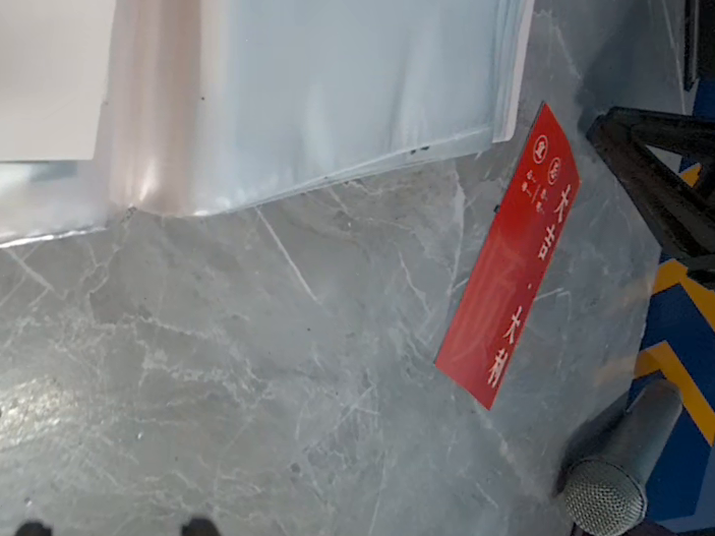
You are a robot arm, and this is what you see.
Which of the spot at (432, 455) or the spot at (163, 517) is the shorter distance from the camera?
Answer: spot at (163, 517)
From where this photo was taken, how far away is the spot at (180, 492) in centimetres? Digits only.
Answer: 24.1
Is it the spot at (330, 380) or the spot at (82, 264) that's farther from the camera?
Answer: spot at (330, 380)
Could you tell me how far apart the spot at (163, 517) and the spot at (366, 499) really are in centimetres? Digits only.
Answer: 14.2
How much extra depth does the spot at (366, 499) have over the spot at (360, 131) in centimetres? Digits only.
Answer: 12.4
